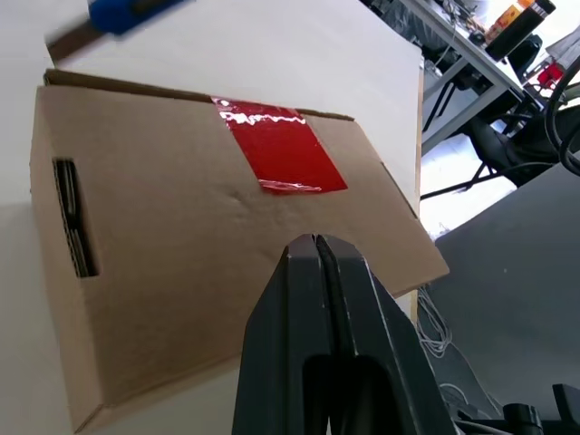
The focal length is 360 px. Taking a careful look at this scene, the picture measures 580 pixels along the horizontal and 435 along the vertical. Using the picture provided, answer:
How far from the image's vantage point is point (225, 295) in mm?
88

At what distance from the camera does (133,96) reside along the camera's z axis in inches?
4.32

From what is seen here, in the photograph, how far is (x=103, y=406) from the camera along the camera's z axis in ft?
0.225

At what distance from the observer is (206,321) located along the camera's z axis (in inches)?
3.30

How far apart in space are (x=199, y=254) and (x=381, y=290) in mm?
47

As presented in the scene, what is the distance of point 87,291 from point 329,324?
0.055 m

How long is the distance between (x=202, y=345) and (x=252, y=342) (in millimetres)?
20

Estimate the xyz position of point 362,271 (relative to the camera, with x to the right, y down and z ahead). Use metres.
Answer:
(0.015, 0.010, 0.071)

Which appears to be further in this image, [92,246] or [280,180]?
[280,180]

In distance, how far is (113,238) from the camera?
0.272ft

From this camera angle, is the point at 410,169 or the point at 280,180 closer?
the point at 280,180

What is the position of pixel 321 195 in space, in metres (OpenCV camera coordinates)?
(0.013, -0.009, 0.134)

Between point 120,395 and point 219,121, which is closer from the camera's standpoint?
point 120,395

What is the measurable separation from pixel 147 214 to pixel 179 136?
0.033m

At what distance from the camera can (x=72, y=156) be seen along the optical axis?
9.0cm

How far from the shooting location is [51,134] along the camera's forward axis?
0.090 m

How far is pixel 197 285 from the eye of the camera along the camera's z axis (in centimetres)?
8.6
